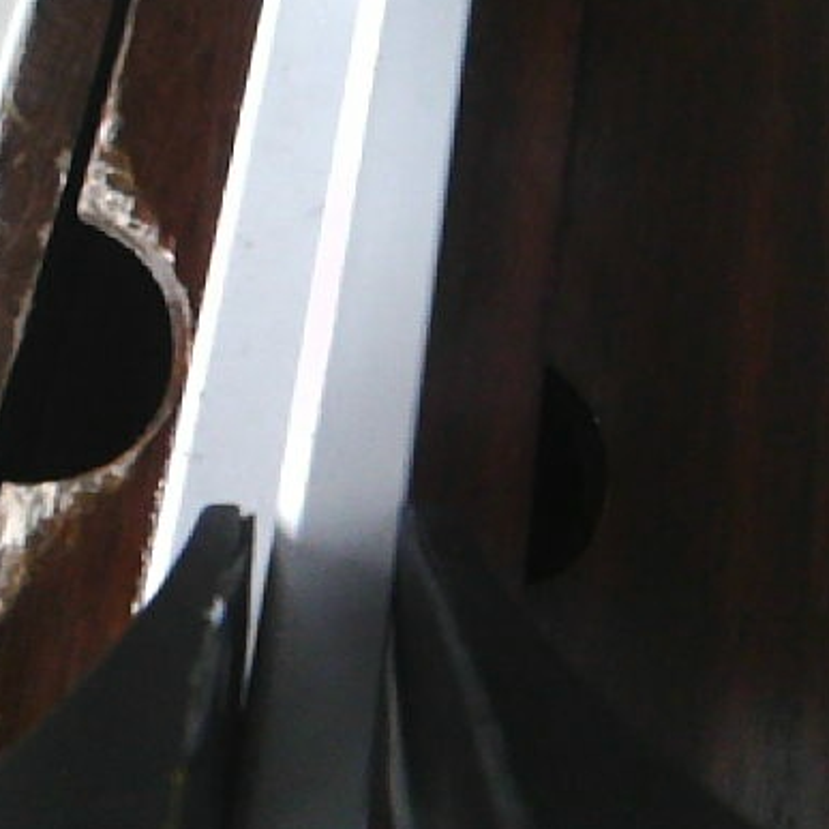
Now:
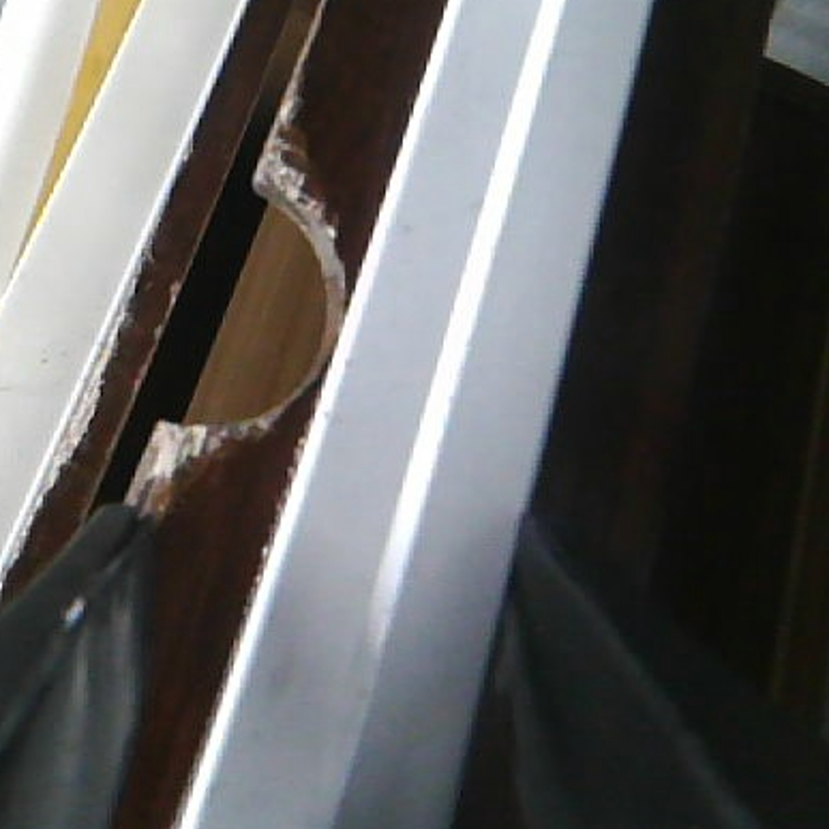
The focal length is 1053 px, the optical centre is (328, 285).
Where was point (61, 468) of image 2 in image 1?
out of view
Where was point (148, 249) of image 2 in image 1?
[12, 104]
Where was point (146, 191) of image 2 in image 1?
out of view
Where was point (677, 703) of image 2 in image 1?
on the gripper
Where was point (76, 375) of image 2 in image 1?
out of view
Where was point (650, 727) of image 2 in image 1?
on the gripper
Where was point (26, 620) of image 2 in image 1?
on the gripper
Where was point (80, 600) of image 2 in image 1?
on the gripper
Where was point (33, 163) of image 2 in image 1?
out of view
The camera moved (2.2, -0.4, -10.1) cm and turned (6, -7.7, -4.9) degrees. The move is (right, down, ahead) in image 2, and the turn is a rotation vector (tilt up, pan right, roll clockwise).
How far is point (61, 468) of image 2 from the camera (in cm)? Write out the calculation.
Match in image 1: out of view, so can't triangulate
Depth ≈ 25.2 cm
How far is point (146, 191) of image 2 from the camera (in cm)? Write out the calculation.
Match in image 1: out of view, so can't triangulate
Depth ≈ 28.4 cm
